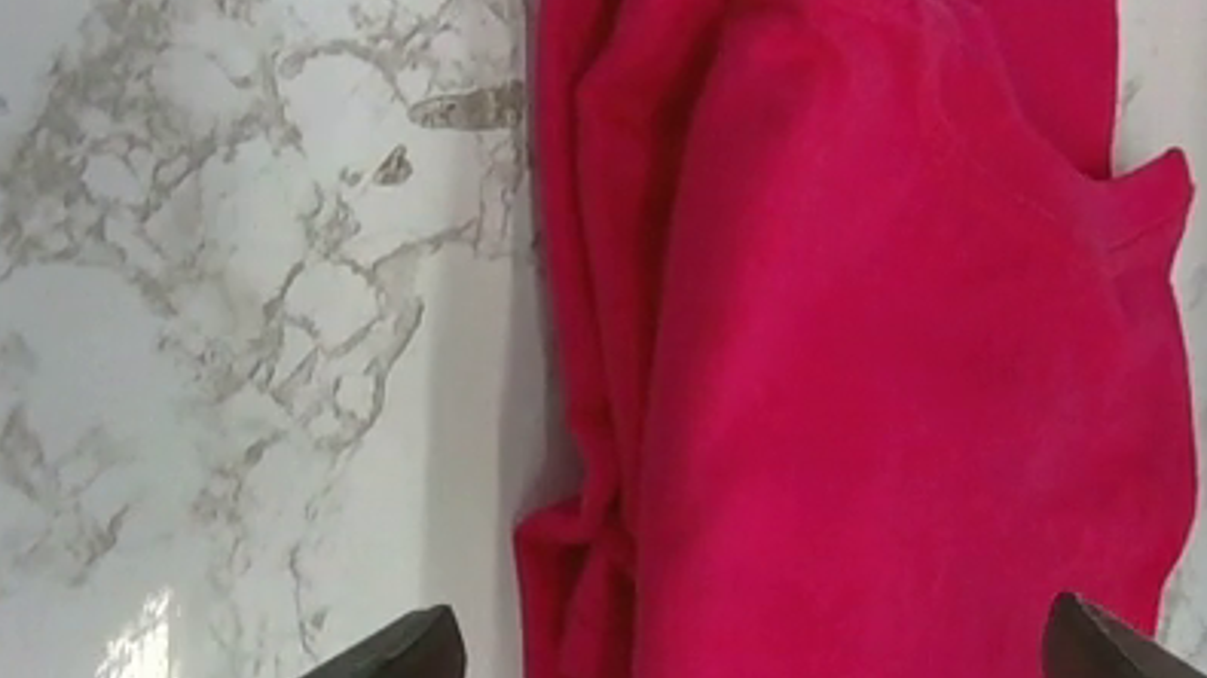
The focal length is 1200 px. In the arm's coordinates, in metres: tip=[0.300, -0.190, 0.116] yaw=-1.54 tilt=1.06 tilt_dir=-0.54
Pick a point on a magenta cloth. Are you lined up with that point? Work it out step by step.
Magenta cloth: pixel (869, 313)
Going straight down, the gripper lands at: (362, 567)
Gap right in the image ~ 0.099 m
Gap up in the image ~ 0.051 m
Image right, in the arm's axes = (cos(yaw), sin(yaw)) = (cos(-1.54), sin(-1.54)) = (0.031, -1.000)
Image up, in the arm's axes = (-sin(yaw), cos(yaw)) = (1.000, 0.031)
Move = gap right * image right + gap up * image up = 0.099 * (0.031, -1.000) + 0.051 * (1.000, 0.031) = (0.054, -0.097) m
New position = tip + move = (0.300, -0.190) + (0.054, -0.097) = (0.354, -0.287) m
Distance to move = sqrt(0.054**2 + (-0.097)**2) = 0.111 m
Lined up (within 0.02 m)? 0.111 >= 0.02, so no
